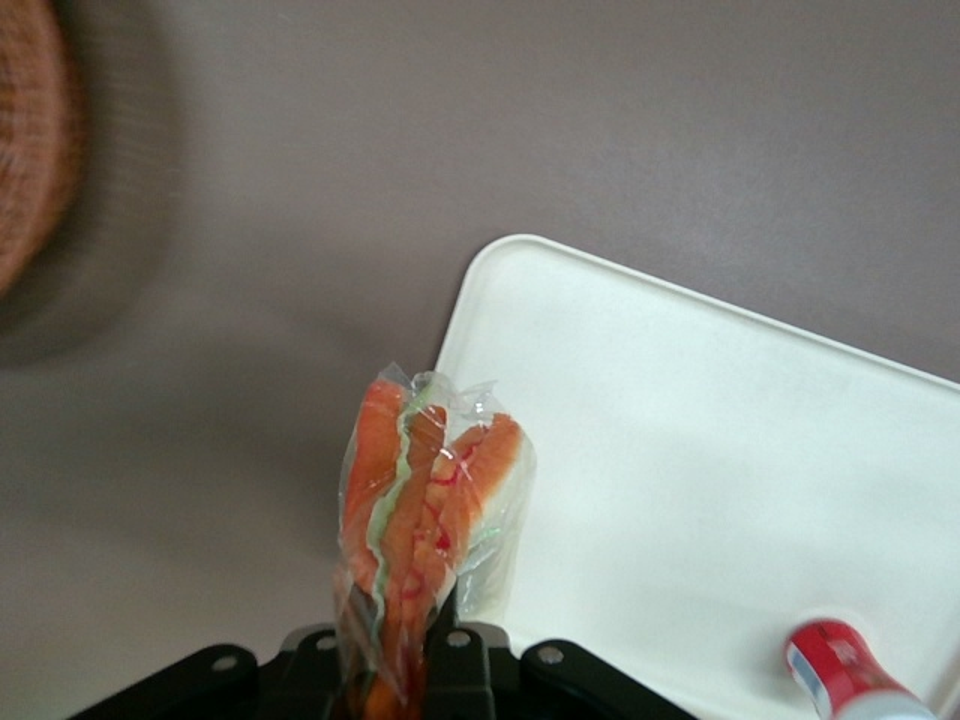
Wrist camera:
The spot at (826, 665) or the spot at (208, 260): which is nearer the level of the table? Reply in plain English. The one that's lower is the spot at (208, 260).
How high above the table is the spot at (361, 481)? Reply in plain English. Relative to the table, the height of the spot at (361, 481) is 18.9 centimetres.
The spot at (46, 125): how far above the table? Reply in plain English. The spot at (46, 125) is 5.4 centimetres above the table.
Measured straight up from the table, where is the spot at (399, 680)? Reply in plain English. Relative to the table, the height of the spot at (399, 680) is 24.9 centimetres.
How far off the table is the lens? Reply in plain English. The lens's height over the table is 34.7 centimetres.
